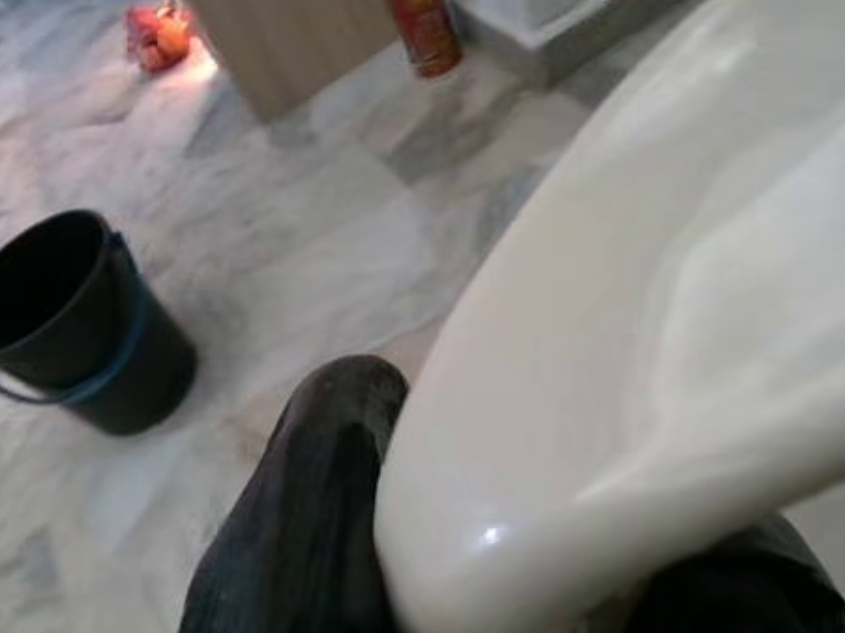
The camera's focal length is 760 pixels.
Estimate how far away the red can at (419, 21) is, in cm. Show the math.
Physical size ≈ 9.0 cm
Opposite edges: (400, 29), (447, 10)
Size in pixels = √((447 - 400)² + (29 - 10)²) = 51 px
Distance = focal length · physical size / size in pixels = 760 · 9.0 / 51 = 134.1 cm
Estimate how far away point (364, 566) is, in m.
0.065
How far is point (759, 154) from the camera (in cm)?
6.6
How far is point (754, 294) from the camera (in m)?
0.066
